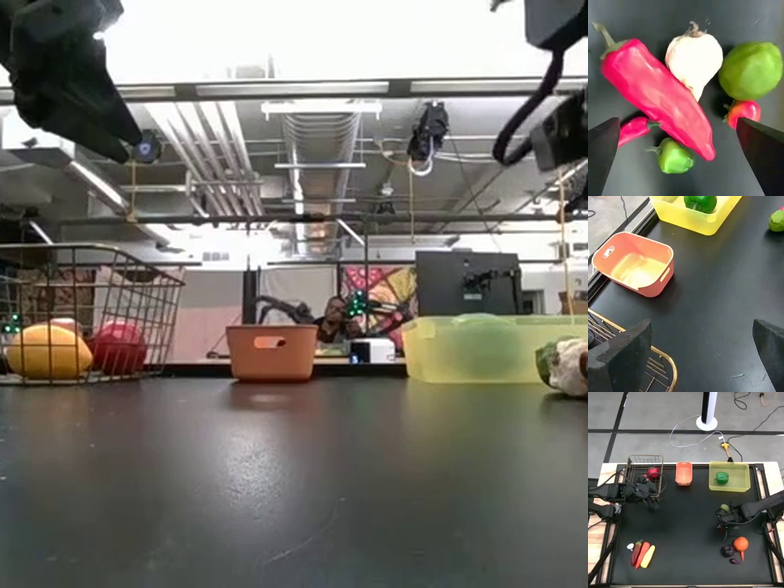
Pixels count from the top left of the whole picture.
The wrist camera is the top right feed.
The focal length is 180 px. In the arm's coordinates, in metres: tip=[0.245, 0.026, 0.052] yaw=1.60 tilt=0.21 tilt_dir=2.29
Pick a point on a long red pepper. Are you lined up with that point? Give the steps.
Long red pepper: at (656, 95)
Spot straight below the gripper: (673, 112)
Gap right in the picture ~ -0.014 m
Gap up in the picture ~ 0.014 m
Picture right, in the arm's axes = (cos(yaw), sin(yaw)) = (cos(1.60), sin(1.60)) = (-0.029, 1.000)
Picture up, in the arm's axes = (-sin(yaw), cos(yaw)) = (-1.000, -0.029)
Move = gap right * picture right + gap up * picture up = -0.014 * (-0.029, 1.000) + 0.014 * (-1.000, -0.029) = (-0.014, -0.014) m
Goal = tip + move = (0.245, 0.026) + (-0.014, -0.014) = (0.231, 0.012) m
Distance to move = sqrt((-0.014)**2 + (-0.014)**2) = 0.01980 m
Lined up (within 0.02 m)? 0.01980 < 0.02, so yes
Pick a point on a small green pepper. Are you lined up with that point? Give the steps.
Small green pepper: at (674, 155)
Spot straight below the gripper: (673, 112)
Gap right in the picture ~ 0.003 m
Gap up in the picture ~ -0.042 m
Picture right, in the arm's axes = (cos(yaw), sin(yaw)) = (cos(1.60), sin(1.60)) = (-0.029, 1.000)
Picture up, in the arm's axes = (-sin(yaw), cos(yaw)) = (-1.000, -0.029)
Move = gap right * picture right + gap up * picture up = 0.003 * (-0.029, 1.000) + (-0.042) * (-1.000, -0.029) = (0.042, 0.004) m
Goal = tip + move = (0.245, 0.026) + (0.042, 0.004) = (0.287, 0.030) m
Distance to move = sqrt(0.042**2 + 0.004**2) = 0.042 m
Lined up (within 0.02 m)? 0.042 >= 0.02, so no
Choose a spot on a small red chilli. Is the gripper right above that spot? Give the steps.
Small red chilli: at (634, 130)
Spot straight below the gripper: (673, 112)
Gap right in the picture ~ -0.031 m
Gap up in the picture ~ -0.019 m
Picture right, in the arm's axes = (cos(yaw), sin(yaw)) = (cos(1.60), sin(1.60)) = (-0.029, 1.000)
Picture up, in the arm's axes = (-sin(yaw), cos(yaw)) = (-1.000, -0.029)
Move = gap right * picture right + gap up * picture up = -0.031 * (-0.029, 1.000) + (-0.019) * (-1.000, -0.029) = (0.020, -0.030) m
Goal = tip + move = (0.245, 0.026) + (0.020, -0.030) = (0.265, -0.004) m
Distance to move = sqrt(0.020**2 + (-0.030)**2) = 0.036 m
Lined up (within 0.02 m)? 0.036 >= 0.02, so no
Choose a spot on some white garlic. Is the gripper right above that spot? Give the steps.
White garlic: at (696, 57)
Spot straight below the gripper: (673, 112)
Gap right in the picture ~ 0.014 m
Gap up in the picture ~ 0.042 m
Picture right, in the arm's axes = (cos(yaw), sin(yaw)) = (cos(1.60), sin(1.60)) = (-0.029, 1.000)
Picture up, in the arm's axes = (-sin(yaw), cos(yaw)) = (-1.000, -0.029)
Move = gap right * picture right + gap up * picture up = 0.014 * (-0.029, 1.000) + 0.042 * (-1.000, -0.029) = (-0.042, 0.013) m
Goal = tip + move = (0.245, 0.026) + (-0.042, 0.013) = (0.203, 0.039) m
Distance to move = sqrt((-0.042)**2 + 0.013**2) = 0.044 m
Lined up (within 0.02 m)? 0.044 >= 0.02, so no
